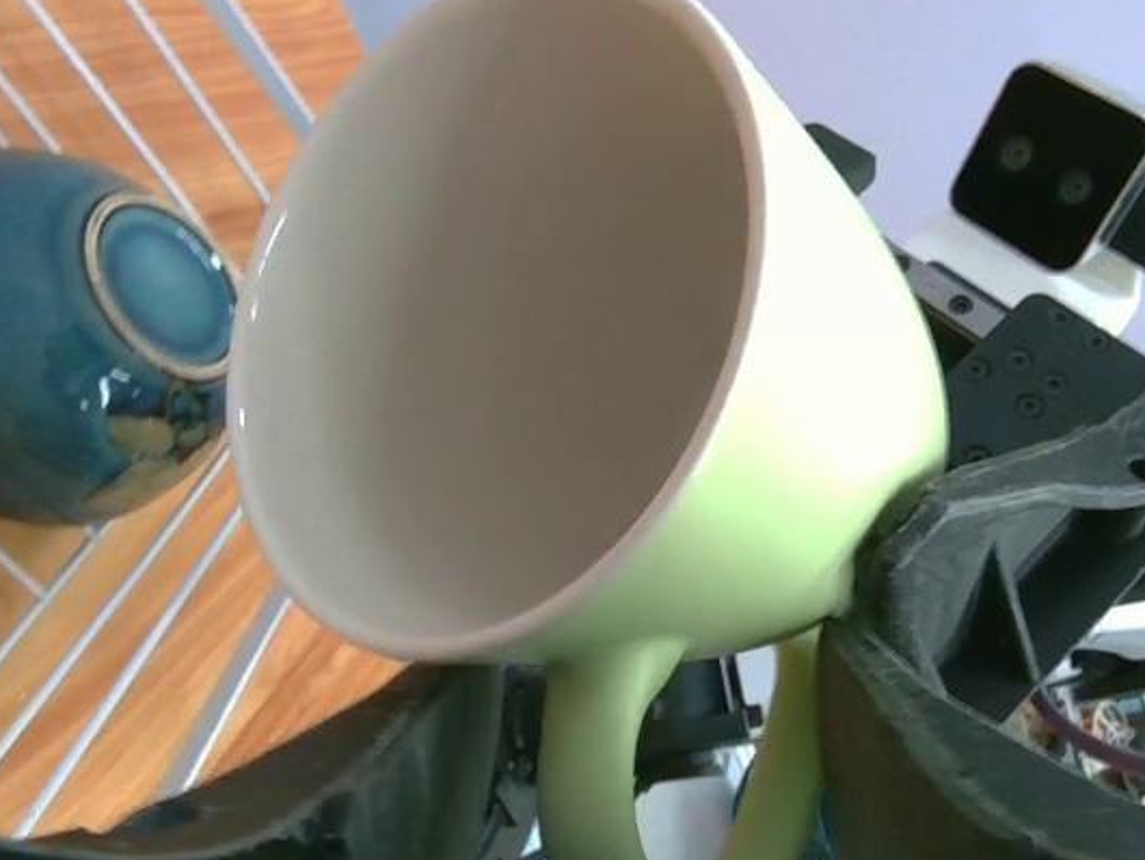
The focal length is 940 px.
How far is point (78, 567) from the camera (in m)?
0.336
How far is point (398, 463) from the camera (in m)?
0.132
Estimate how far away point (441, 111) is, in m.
0.125
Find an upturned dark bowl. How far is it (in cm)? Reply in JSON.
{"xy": [16, 351], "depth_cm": 25.5}
